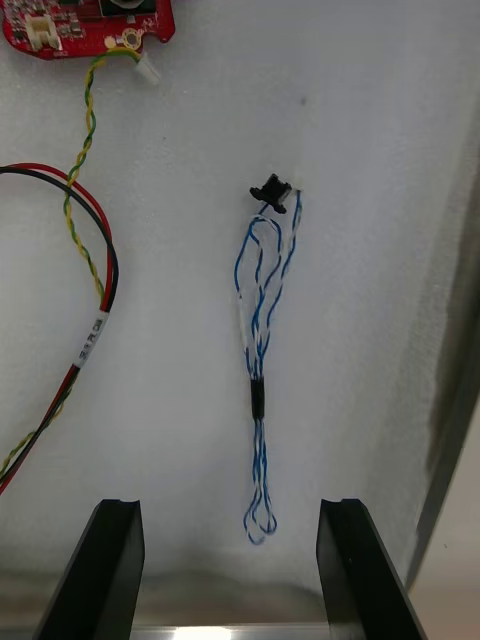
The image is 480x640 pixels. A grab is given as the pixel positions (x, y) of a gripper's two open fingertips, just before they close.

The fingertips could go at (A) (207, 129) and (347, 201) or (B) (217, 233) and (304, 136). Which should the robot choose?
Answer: B

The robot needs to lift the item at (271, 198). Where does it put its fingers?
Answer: [[246, 231], [294, 155]]

